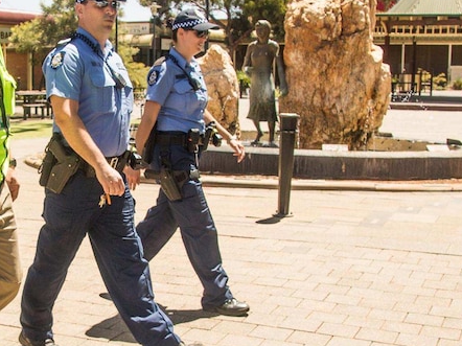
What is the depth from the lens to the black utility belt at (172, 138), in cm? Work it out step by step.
Edges: (155, 137), (187, 139)
Actual size across the view ≈ 19.8 cm
Size in pixels = sqrt((187 - 155)^2 + (139 - 137)^2) = 32 px
Focal length ≈ 800 px
Depth = focal length * actual size / size in pixels = 800 * 19.8 / 32 = 495.0 cm
